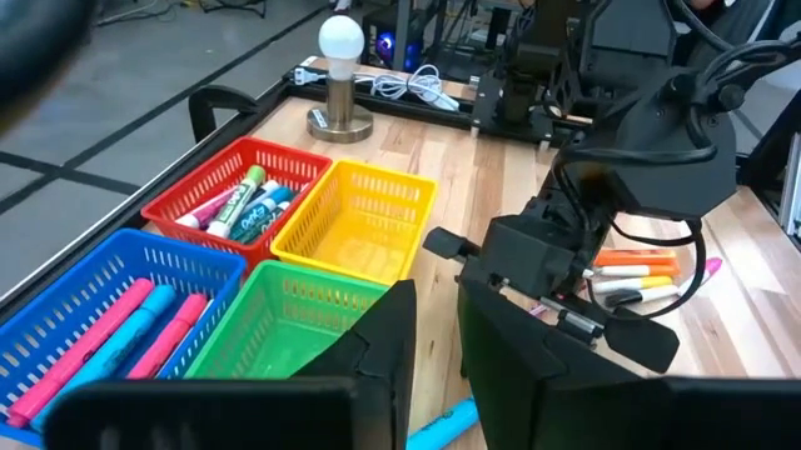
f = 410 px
[request] Sideways bump of the green marker at (220, 225) with the gripper: trailing edge is left or right, camera view?
[reply] Right
[request] In Hebrew reading order, which of the pink highlighter at (40, 394) or the green marker at (220, 225) would be read last?
[reply] The pink highlighter
[request] Listing the pink highlighter at (40, 394) and the yellow marker at (652, 281) by position from left to right, someone accidentally reversed the order. Which ended up first, the yellow marker at (652, 281) or the pink highlighter at (40, 394)?
[reply] The yellow marker
[request] If a horizontal line swept down the image from its top edge, which would it touch first, the green marker at (220, 225) or the pink highlighter at (40, 394)?
[reply] The green marker
[request] Suppose a haze effect is added that grows stronger toward the bottom of the picture; which of the yellow marker at (652, 281) or the pink highlighter at (40, 394) looks hazier?
[reply] The pink highlighter
[request] The yellow marker at (652, 281) lands on which side, right or left, if the image is flipped top-to-bottom?
[reply] Right
